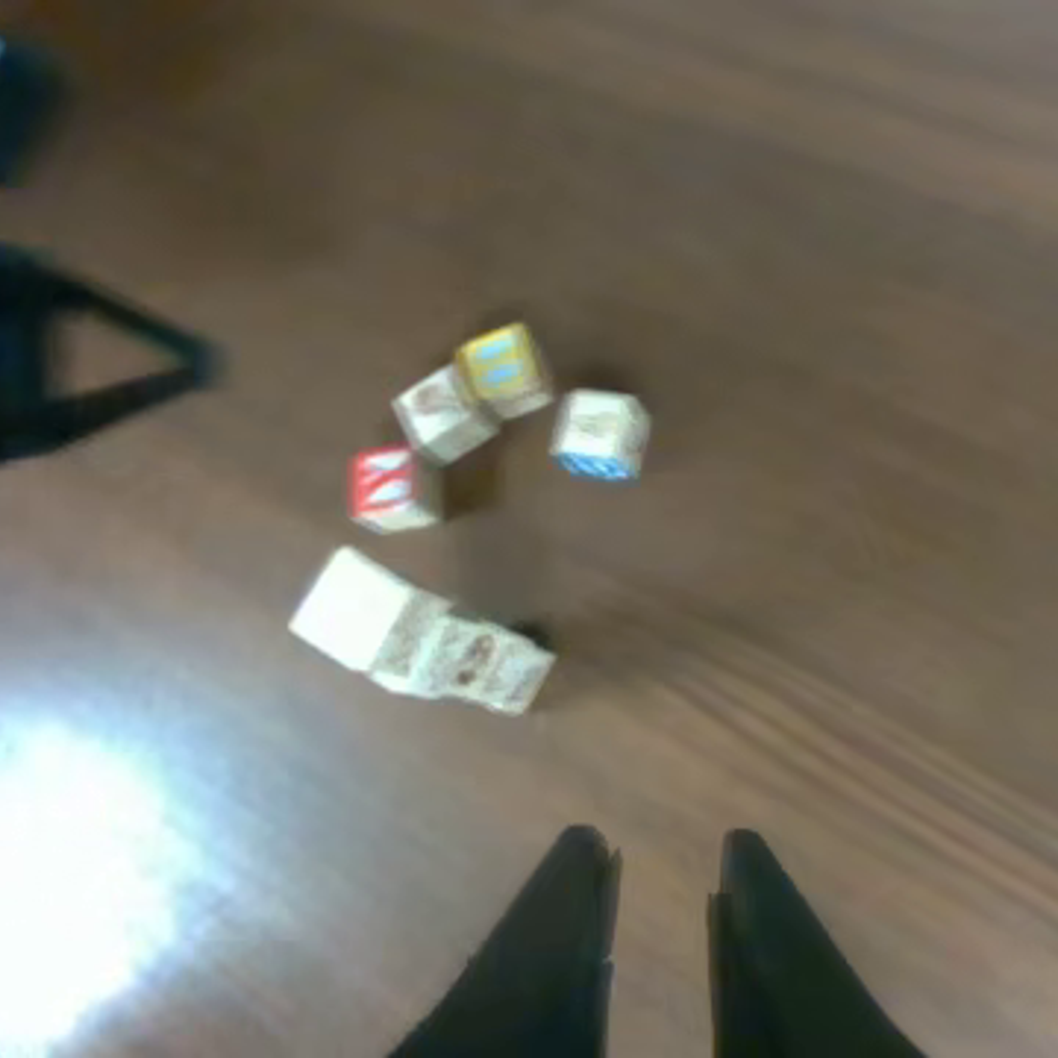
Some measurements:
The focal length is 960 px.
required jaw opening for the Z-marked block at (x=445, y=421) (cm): 3.6
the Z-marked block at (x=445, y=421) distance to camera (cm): 44.5
